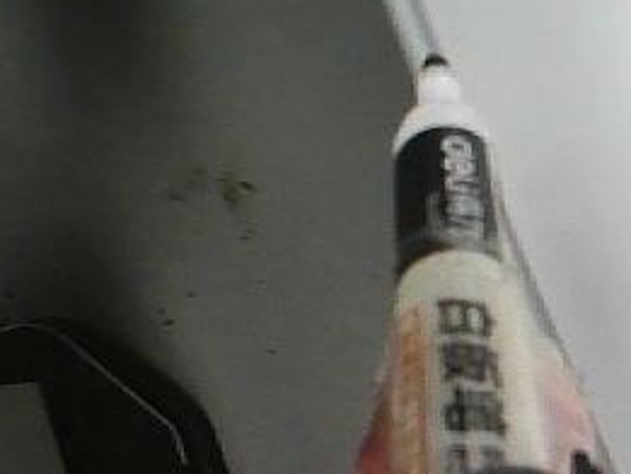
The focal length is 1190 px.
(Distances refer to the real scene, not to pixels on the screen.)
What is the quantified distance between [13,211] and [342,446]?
38.0 cm

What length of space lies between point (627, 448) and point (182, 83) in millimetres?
867

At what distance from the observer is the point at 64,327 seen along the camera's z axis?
1067mm

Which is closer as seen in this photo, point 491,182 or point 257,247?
point 491,182

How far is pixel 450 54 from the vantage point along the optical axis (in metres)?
0.45

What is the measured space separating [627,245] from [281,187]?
0.79m

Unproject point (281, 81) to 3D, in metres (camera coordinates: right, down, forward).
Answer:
(-0.032, -0.154, 1.200)

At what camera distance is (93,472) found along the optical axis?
94.1 cm

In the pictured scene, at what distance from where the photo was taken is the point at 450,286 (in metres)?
0.12

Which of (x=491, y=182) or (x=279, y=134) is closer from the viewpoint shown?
(x=491, y=182)

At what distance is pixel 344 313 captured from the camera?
1.13 meters

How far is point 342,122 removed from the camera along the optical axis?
1182 millimetres

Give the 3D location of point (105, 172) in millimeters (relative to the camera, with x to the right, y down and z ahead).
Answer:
(-199, -61, 1181)

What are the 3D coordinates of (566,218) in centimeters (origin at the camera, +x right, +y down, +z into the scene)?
(8.8, -0.7, 41.0)

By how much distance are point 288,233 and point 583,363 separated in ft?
2.46

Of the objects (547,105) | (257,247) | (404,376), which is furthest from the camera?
(257,247)

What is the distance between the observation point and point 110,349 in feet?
3.54

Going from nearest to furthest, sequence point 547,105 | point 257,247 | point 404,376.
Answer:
point 404,376
point 547,105
point 257,247

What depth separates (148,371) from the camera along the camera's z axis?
1.10 metres

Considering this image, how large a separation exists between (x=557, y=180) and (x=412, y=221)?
29.7 cm

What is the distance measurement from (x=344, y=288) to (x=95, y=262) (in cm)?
23.4

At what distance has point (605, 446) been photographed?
0.41 m
